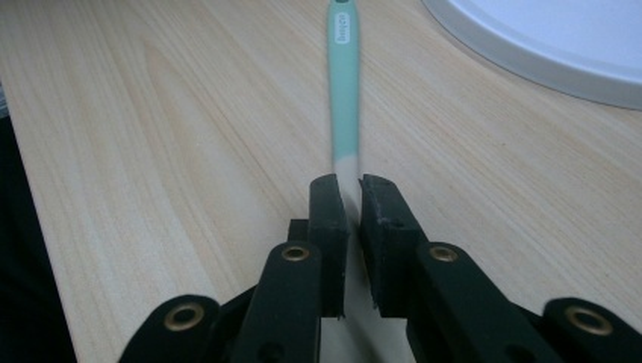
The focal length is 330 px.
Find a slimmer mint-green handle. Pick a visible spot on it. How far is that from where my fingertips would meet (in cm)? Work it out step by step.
Where the fingertips would meet: at (346, 200), depth ≈ 11.2 cm
Slimmer mint-green handle: at (338, 29), depth ≈ 16.2 cm
Forward = object depth - fingertip depth = 16.2 - 11.2 = 5.0 cm
Right of the fingertips ≈ 0.0 cm
Down from the fingertips ≈ -8.1 cm
Straight-line distance = √(forward² + right² + down²) = √(5.0² + 0.0² + (-8.1)²) = 9.5 cm
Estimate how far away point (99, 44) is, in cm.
16.9
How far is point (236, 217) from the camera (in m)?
0.12
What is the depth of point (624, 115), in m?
0.14
